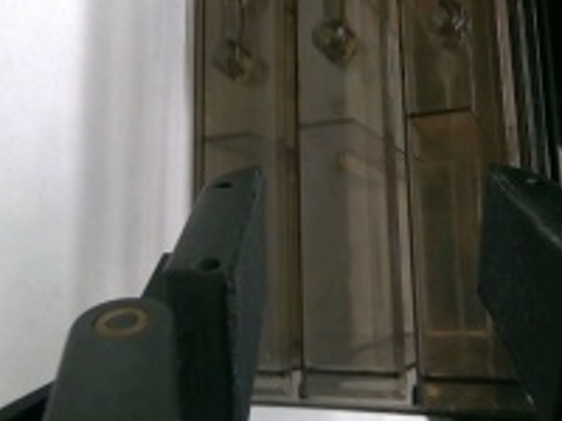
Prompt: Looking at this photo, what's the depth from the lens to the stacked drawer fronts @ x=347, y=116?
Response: I'd estimate 179 mm.

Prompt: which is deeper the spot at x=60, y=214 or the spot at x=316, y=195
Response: It would be the spot at x=316, y=195.

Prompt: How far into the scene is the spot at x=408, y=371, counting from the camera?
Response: 164 mm, roughly.

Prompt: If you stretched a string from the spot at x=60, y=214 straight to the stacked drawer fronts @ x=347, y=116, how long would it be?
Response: Straight line: 83 mm.

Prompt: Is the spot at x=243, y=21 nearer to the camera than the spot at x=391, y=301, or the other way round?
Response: I'd say the spot at x=391, y=301.

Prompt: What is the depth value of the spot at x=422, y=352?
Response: Maybe 163 mm.

